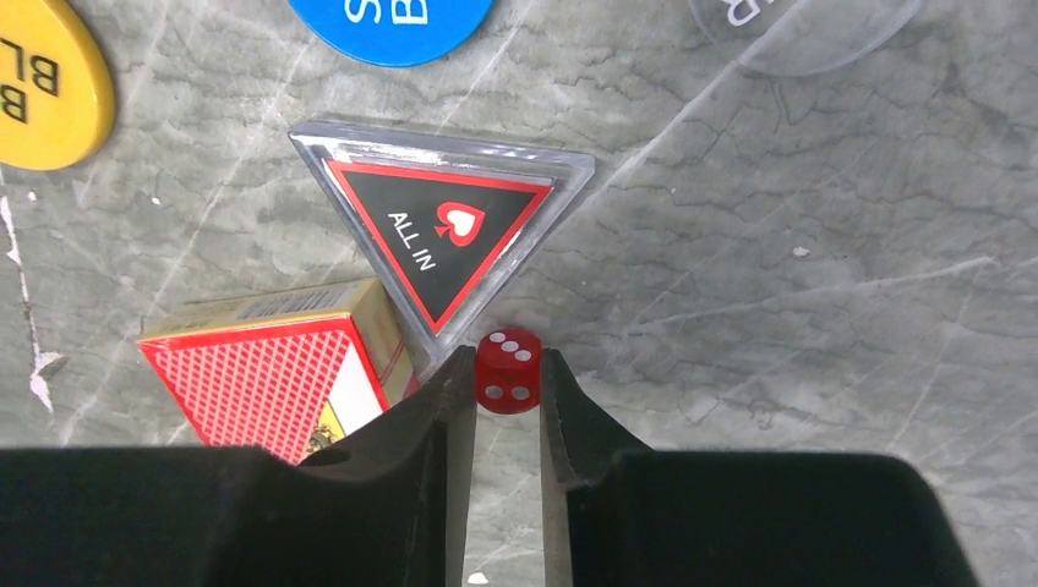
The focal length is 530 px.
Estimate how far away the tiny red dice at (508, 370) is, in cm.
14.8
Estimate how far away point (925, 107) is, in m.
0.117
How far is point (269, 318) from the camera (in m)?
0.140
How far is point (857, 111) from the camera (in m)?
0.119
